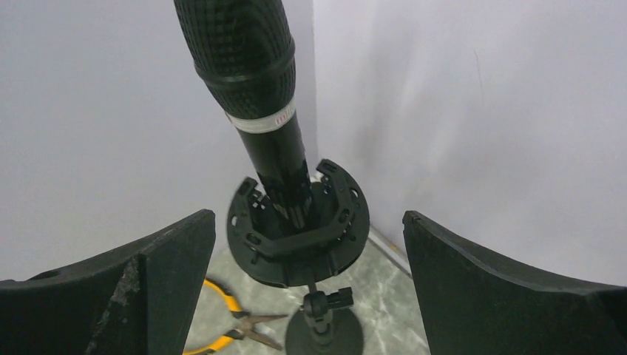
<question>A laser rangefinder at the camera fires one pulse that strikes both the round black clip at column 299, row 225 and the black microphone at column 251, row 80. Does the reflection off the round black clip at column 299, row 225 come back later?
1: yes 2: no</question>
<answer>1</answer>
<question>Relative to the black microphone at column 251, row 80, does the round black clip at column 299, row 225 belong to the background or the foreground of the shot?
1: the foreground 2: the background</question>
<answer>2</answer>
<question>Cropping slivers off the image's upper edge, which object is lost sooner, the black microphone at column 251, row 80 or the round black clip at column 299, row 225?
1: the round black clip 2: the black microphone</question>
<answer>2</answer>
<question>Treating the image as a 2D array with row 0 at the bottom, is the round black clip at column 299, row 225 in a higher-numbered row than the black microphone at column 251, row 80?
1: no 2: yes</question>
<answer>1</answer>
